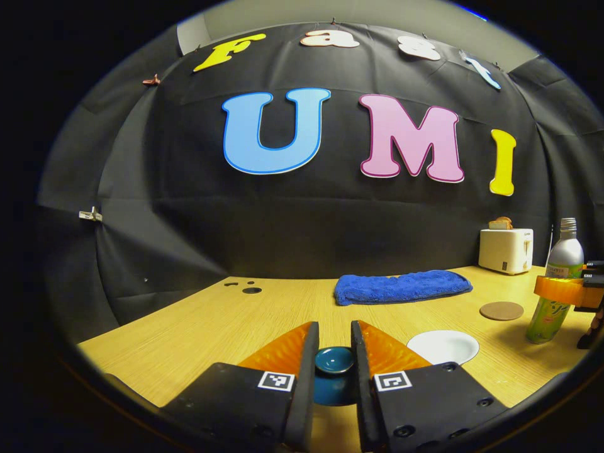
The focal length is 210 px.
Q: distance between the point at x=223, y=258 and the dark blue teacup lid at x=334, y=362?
605 mm

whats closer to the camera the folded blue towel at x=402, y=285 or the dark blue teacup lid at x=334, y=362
The dark blue teacup lid

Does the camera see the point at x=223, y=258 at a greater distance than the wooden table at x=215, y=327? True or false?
True

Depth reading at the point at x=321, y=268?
612 mm

